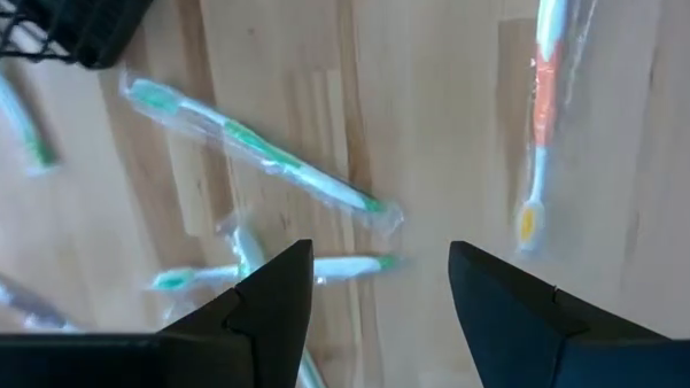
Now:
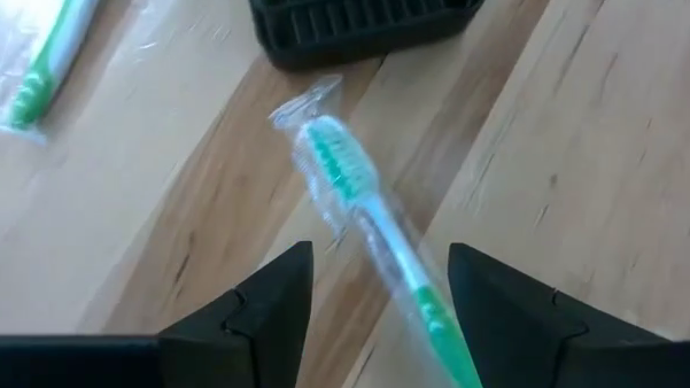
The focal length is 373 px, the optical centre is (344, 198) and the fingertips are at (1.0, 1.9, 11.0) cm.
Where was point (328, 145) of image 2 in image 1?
[145, 95]
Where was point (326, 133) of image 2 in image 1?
[141, 90]
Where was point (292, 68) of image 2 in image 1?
[106, 68]
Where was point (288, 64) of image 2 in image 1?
[103, 69]
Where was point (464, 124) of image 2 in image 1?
[197, 35]
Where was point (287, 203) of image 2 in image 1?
[156, 134]
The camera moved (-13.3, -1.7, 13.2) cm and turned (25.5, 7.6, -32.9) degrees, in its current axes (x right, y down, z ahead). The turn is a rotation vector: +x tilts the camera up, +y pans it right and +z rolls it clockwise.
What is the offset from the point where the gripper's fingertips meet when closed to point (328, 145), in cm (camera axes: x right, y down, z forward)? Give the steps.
Match in image 1: (145, 95)
Lens distortion: small
With the camera's turn undone = (145, 95) rotated by (-25.5, -7.6, 32.9) degrees = (142, 150)
Disparity in x = 142 - 328 = -186 px
Pixels from centre = 142 - 344 = -202 px
Depth = (focal length * move right - pixels from centre * move ahead) / disparity = (373 * (-13.3) - (-202) * 13.2) / (-186) = (-4960.9 - (-2666.4)) / (-186) = -2294.5 / (-186) = 12.3 cm
Right of the camera = (x - centre x) * depth / focal length = (328 - 344) * 12.3 / 373 = -0.5 cm
Down from the camera = (y - centre y) * depth / focal length = (145 - 198) * 12.3 / 373 = -1.7 cm
Offset = (right, down, depth) - fingertips = (-0.5, -1.7, 12.3) - (1.0, 1.9, 11.0) = (-1.5, -3.6, 1.3) cm
Is that point where the fingertips would close? no
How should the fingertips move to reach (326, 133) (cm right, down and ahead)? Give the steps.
Match in image 1: (141, 90)
Lens distortion: small
With the camera's turn undone = (141, 90) rotated by (-25.5, -7.6, 32.9) degrees = (143, 144)
Disparity in x = 143 - 326 = -183 px
Pixels from centre = 143 - 344 = -201 px
Depth = (focal length * move right - pixels from centre * move ahead) / disparity = (373 * (-13.3) - (-201) * 13.2) / (-183) = (-4960.9 - (-2653.2)) / (-183) = -2307.7 / (-183) = 12.6 cm
Right of the camera = (x - centre x) * depth / focal length = (326 - 344) * 12.6 / 373 = -0.6 cm
Down from the camera = (y - centre y) * depth / focal length = (133 - 198) * 12.6 / 373 = -2.2 cm
Offset = (right, down, depth) - fingertips = (-0.6, -2.2, 12.6) - (1.0, 1.9, 11.0) = (-1.6, -4.1, 1.6) cm
Is that point where the fingertips would close? no
